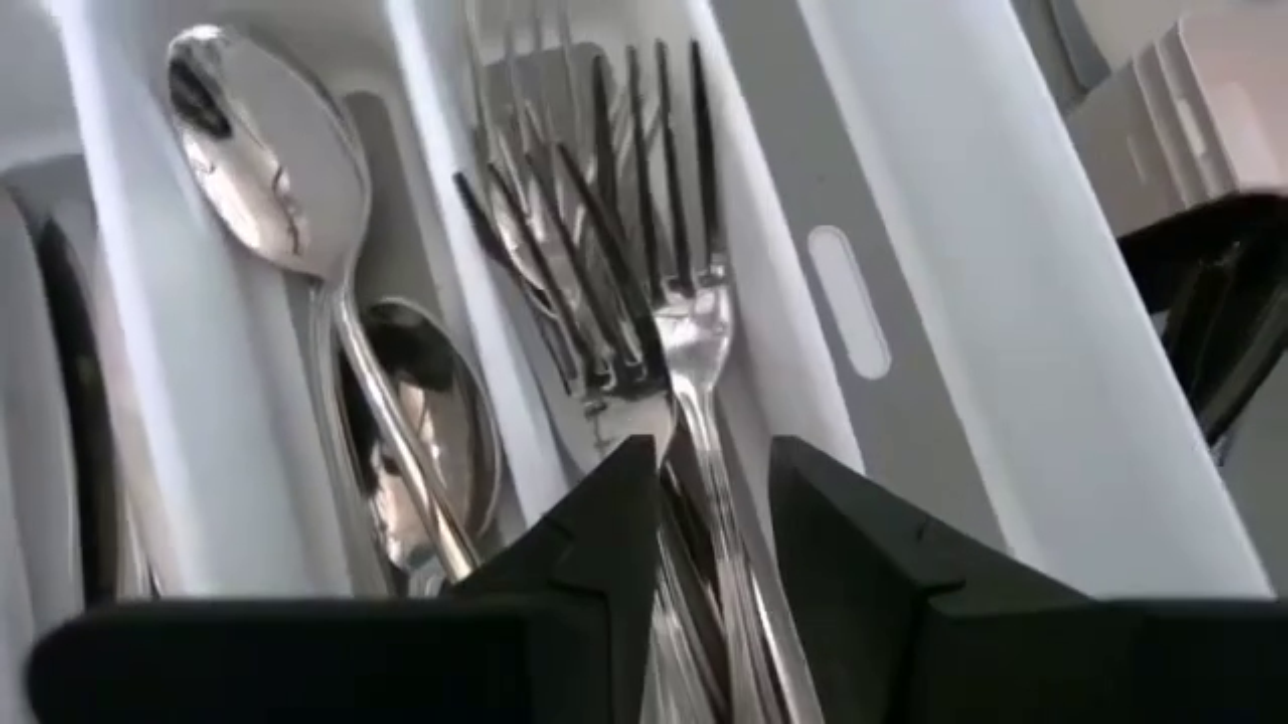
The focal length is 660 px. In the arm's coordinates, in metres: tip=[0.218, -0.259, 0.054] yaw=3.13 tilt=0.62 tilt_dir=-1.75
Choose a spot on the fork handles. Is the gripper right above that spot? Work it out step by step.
Fork handles: at (713, 471)
Where the gripper would land: (674, 481)
Gap right in the picture ≈ 0.008 m
Gap up in the picture ≈ 0.002 m
Picture right, in the arm's axes = (cos(yaw), sin(yaw)) = (cos(3.13), sin(3.13)) = (-1.000, 0.012)
Picture up, in the arm's axes = (-sin(yaw), cos(yaw)) = (-0.012, -1.000)
Move = gap right · picture right + gap up · picture up = 0.008 · (-1.000, 0.012) + 0.002 · (-0.012, -1.000) = (-0.008, -0.002) m
Target = tip + move = (0.218, -0.259) + (-0.008, -0.002) = (0.210, -0.261) m
Length of the move = √((-0.008)² + (-0.002)²) = 0.008 m
Lined up (within 0.02 m)? 0.008 < 0.02, so yes
